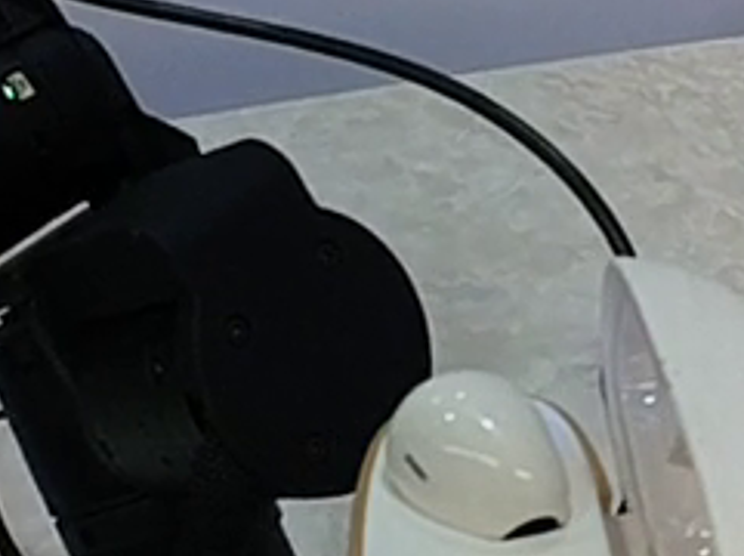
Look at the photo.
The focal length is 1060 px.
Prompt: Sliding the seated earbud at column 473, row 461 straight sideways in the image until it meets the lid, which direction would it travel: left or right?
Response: right

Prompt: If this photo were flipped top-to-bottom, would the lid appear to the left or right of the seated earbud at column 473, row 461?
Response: right

